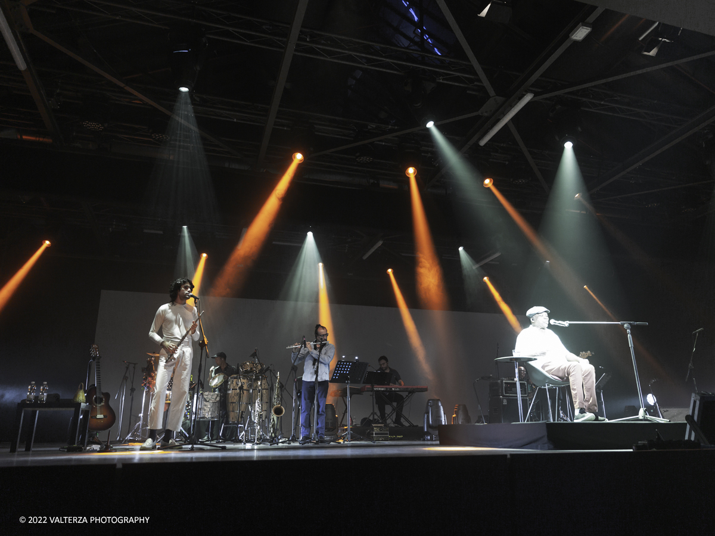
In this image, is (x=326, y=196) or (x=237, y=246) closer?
(x=326, y=196)

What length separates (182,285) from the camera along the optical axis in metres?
4.61

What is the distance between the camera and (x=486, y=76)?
5984 millimetres

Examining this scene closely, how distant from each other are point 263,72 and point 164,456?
18.8 feet

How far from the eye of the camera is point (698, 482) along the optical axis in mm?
2094

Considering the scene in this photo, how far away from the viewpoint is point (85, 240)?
10.9 m

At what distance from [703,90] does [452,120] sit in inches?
139

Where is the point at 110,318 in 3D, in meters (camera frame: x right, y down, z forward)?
(-5.61, 1.16, 10.73)

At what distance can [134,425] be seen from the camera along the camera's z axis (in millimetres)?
10219

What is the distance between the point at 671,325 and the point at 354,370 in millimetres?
7271

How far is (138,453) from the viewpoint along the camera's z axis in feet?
11.0

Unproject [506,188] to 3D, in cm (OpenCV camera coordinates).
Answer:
(297, -159, 945)

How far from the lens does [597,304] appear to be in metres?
10.6

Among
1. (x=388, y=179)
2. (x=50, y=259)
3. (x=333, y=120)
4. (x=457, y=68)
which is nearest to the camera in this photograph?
(x=457, y=68)

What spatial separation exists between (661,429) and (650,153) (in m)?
5.23

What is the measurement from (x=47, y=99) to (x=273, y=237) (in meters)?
5.55

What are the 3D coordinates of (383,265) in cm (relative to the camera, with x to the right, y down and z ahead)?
(67, -5, 1228)

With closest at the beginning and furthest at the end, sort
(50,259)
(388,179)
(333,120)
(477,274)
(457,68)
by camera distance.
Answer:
1. (457,68)
2. (333,120)
3. (388,179)
4. (50,259)
5. (477,274)

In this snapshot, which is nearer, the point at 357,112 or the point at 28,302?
the point at 357,112

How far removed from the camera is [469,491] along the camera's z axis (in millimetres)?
1813

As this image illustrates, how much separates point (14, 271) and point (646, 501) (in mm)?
12067

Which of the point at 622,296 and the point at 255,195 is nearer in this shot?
the point at 255,195

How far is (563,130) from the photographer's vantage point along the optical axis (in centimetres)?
716
